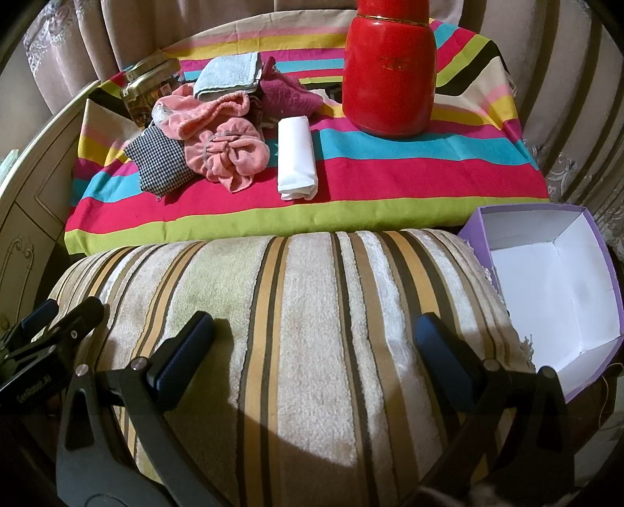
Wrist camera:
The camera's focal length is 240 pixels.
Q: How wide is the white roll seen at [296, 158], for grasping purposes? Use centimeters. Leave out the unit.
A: 4.2
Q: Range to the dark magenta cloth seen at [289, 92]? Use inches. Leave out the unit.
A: 11.1
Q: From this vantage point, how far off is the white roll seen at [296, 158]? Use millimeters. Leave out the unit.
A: 255
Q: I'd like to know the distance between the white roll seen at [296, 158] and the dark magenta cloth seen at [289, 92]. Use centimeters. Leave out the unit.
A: 11.7
